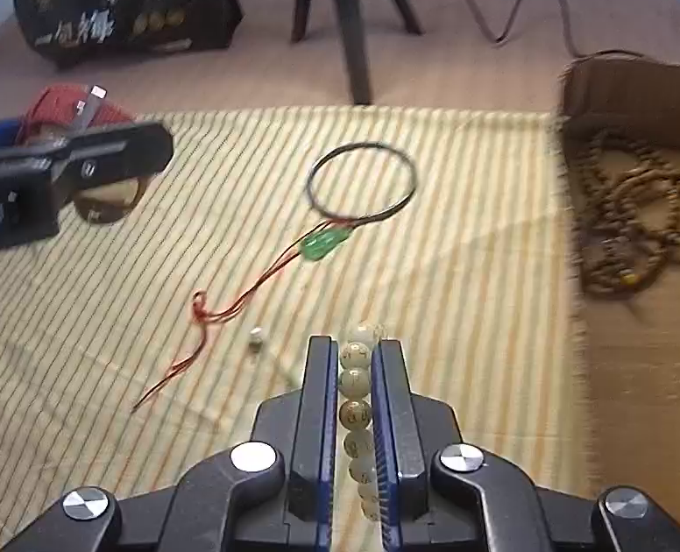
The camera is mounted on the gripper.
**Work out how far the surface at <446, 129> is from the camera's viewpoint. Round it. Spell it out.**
Thirty-five centimetres.

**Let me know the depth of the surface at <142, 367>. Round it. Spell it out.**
Twenty-seven centimetres.

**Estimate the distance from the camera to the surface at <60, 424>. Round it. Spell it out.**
Twenty-six centimetres.

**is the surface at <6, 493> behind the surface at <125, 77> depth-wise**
No.

